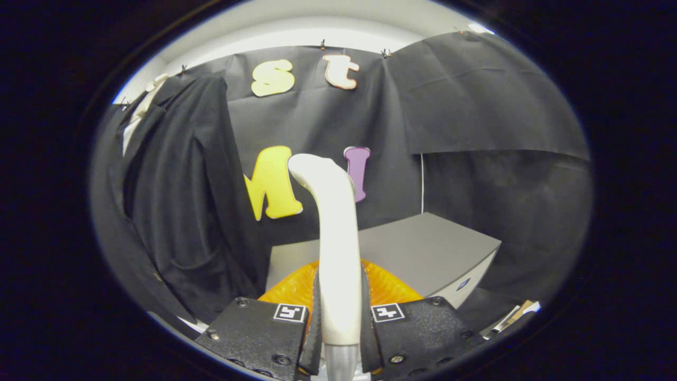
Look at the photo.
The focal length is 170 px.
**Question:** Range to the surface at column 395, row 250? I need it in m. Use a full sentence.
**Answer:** The range from the camera to the surface at column 395, row 250 is 0.358 m.

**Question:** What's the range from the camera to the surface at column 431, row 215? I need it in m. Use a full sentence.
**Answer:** From the viewpoint of this photo, the surface at column 431, row 215 is 0.533 m away.

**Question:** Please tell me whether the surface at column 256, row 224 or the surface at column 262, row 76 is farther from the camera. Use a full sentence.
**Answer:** Comparing the surface at column 256, row 224 with the surface at column 262, row 76, the object at greater depth is the surface at column 262, row 76.

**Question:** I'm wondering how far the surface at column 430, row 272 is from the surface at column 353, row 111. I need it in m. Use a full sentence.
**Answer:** The segment joining the surface at column 353, row 111 and the surface at column 430, row 272 has a length of 0.780 m.

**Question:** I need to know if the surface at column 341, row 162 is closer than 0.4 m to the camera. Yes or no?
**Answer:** no

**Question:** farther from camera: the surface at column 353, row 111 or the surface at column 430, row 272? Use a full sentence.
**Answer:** Comparing how far the surface at column 353, row 111 and the surface at column 430, row 272 are from the camera, the farther is the surface at column 353, row 111.

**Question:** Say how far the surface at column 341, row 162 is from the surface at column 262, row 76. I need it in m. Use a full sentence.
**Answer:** The distance of the surface at column 341, row 162 from the surface at column 262, row 76 is about 0.624 m.

